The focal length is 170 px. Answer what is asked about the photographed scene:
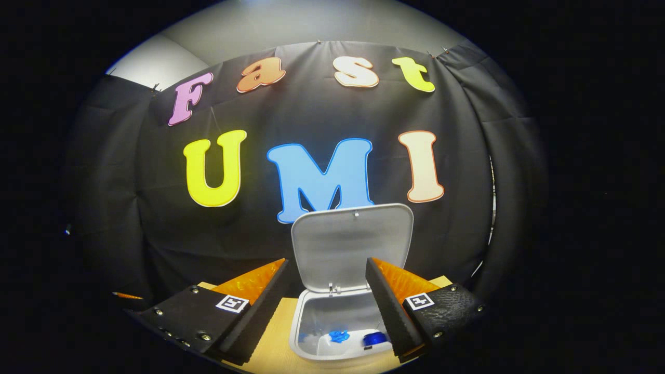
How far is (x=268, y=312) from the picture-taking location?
7.5 cm

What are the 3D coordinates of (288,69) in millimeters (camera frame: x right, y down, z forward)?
(-175, -608, 524)

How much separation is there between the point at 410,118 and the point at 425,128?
7.8 centimetres

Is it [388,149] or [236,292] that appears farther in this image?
[388,149]

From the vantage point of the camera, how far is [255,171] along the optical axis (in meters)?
0.534

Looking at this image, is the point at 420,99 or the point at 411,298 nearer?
the point at 411,298

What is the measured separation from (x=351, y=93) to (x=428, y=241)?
0.734m

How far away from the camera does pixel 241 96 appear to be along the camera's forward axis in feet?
1.705

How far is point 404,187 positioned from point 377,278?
1.679ft

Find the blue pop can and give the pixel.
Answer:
(375, 338)

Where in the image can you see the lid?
(354,244)

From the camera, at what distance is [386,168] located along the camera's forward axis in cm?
55.2

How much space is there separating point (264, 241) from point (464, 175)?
86.1 centimetres

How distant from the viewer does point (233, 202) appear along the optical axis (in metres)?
0.531

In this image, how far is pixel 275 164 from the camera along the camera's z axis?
535 mm

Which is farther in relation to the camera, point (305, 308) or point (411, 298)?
point (305, 308)

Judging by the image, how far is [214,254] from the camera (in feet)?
1.737

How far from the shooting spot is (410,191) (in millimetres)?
552

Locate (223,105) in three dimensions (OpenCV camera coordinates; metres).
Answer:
(-0.447, -0.421, 0.516)
